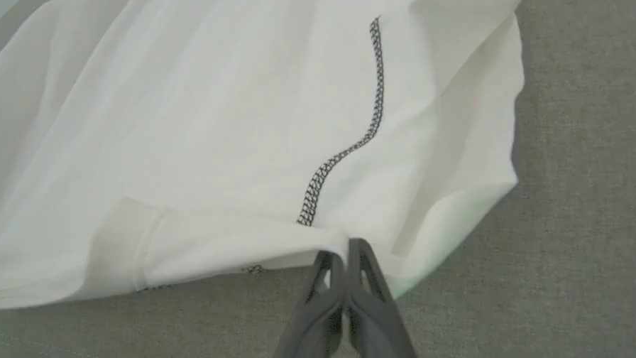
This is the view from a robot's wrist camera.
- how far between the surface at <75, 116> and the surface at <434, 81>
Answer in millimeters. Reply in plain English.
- The straight-line distance between the surface at <75, 116> and the surface at <434, 81> is 266 millimeters.
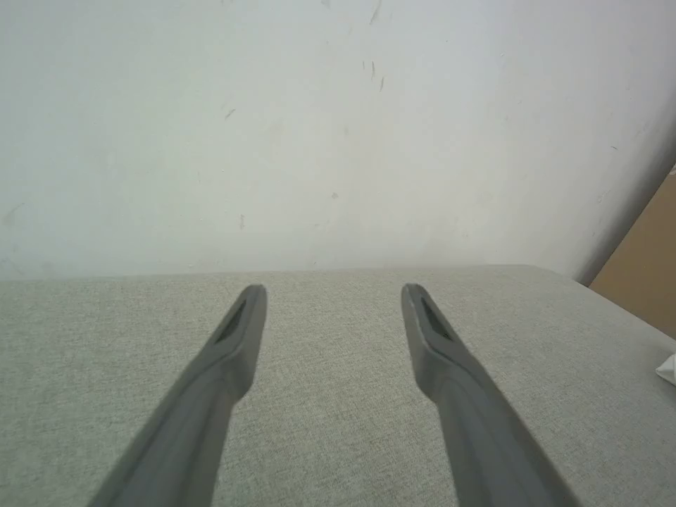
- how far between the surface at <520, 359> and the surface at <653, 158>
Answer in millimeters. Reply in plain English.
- The straight-line distance between the surface at <520, 359> and the surface at <653, 158> is 879 millimeters.
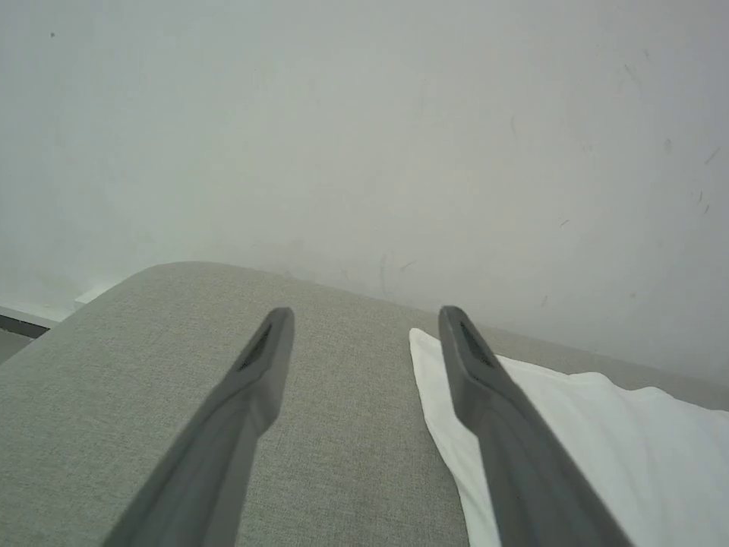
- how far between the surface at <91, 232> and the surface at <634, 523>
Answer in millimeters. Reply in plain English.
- The straight-line distance between the surface at <91, 232> and the surface at <634, 523> is 819 millimeters.
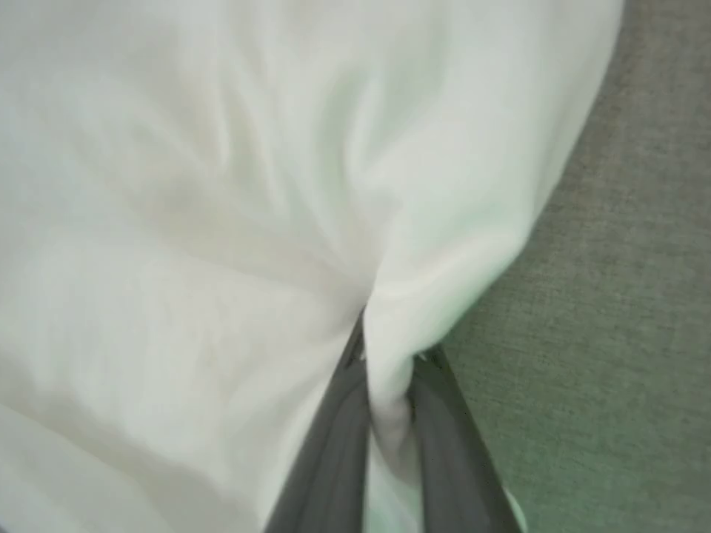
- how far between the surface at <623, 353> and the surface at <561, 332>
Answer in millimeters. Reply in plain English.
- The straight-line distance between the surface at <623, 353> and the surface at <561, 332> is 14 millimeters.
